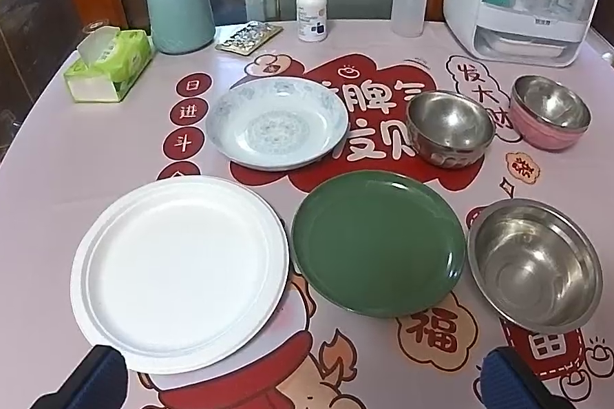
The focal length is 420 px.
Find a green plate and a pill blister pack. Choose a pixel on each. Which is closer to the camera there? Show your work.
Green plate: at (376, 244), depth ≈ 42.9 cm
Pill blister pack: at (249, 36), depth ≈ 69.1 cm
Comparison: 42.9 < 69.1
Closer to the camera: green plate
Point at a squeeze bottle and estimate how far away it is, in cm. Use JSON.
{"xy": [409, 1], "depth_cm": 64.3}
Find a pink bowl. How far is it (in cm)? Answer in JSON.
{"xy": [551, 111], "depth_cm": 51.4}
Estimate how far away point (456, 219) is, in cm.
42.9
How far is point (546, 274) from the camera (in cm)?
39.7
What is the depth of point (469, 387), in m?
0.342
